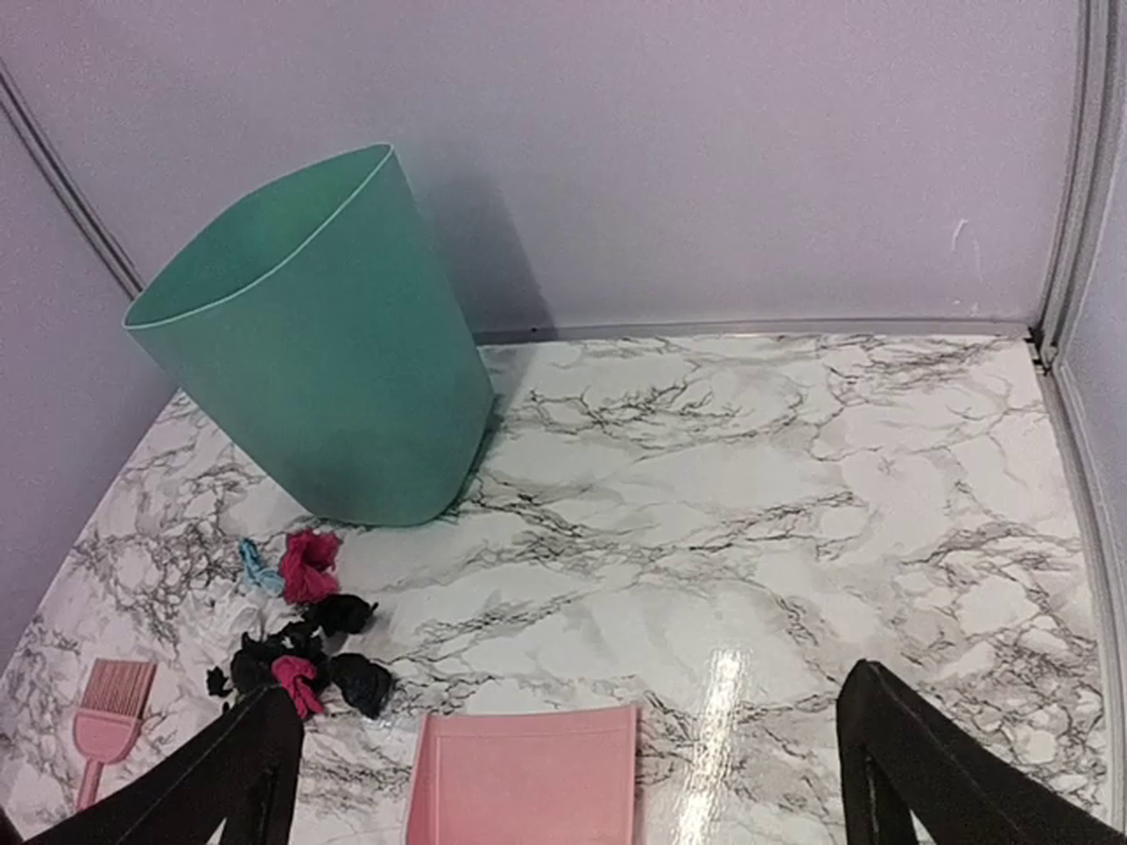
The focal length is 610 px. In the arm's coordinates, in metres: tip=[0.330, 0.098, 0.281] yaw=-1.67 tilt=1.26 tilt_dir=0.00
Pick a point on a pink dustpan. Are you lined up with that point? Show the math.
Pink dustpan: at (546, 778)
Going straight down, the gripper lands at: (696, 840)
Offset right in the image: about -0.087 m
Offset up in the image: about 0.048 m
Image right, in the arm's axes = (cos(yaw), sin(yaw)) = (cos(-1.67), sin(-1.67)) = (-0.099, -0.995)
Image up, in the arm's axes = (-sin(yaw), cos(yaw)) = (0.995, -0.099)
Move = offset right * image right + offset up * image up = -0.087 * (-0.099, -0.995) + 0.048 * (0.995, -0.099) = (0.056, 0.082) m
Target = tip + move = (0.330, 0.098) + (0.056, 0.082) = (0.386, 0.180) m
Length of the move = sqrt(0.056^2 + 0.082^2) = 0.099 m
Lined up (within 0.02 m)? 0.099 >= 0.02, so no
